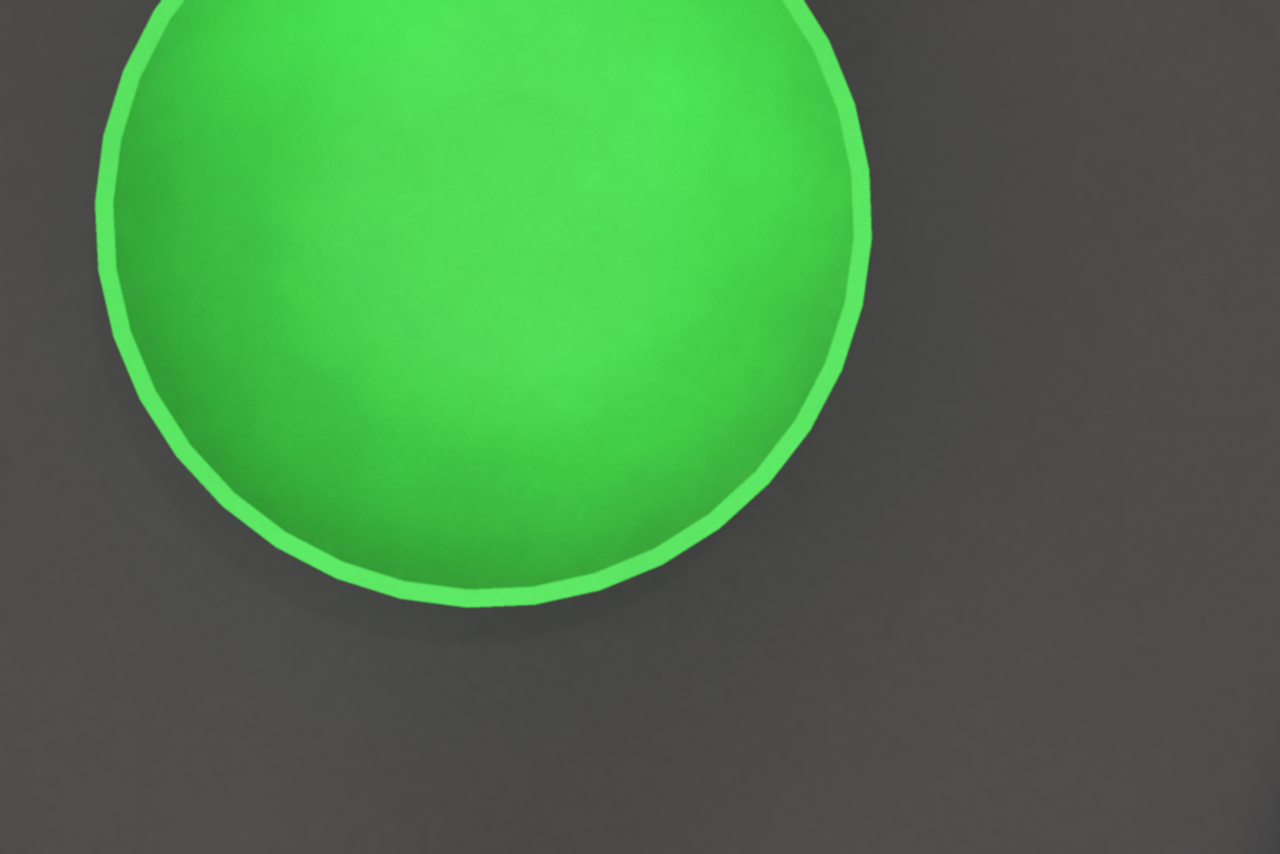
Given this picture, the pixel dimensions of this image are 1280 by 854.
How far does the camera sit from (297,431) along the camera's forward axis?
0.442 m

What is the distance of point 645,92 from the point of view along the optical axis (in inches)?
17.84

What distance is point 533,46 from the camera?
0.455 meters

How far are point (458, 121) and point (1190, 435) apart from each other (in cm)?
15.0

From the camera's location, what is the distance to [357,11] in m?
0.444

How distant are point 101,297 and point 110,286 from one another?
0.048 meters

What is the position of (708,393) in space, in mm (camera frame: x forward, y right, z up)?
(444, 12, 6)

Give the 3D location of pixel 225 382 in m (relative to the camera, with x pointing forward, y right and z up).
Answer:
(0.436, -0.074, 0.008)

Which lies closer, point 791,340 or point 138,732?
point 791,340

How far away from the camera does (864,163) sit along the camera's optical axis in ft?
1.360

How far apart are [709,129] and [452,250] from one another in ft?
0.174

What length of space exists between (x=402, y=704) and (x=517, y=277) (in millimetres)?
84

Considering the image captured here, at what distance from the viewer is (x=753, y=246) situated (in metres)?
0.445

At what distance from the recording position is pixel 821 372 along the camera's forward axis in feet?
1.365

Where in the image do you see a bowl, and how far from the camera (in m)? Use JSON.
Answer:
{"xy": [483, 273], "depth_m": 0.457}

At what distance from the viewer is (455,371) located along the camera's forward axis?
0.458 metres

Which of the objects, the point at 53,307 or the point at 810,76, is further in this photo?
the point at 53,307
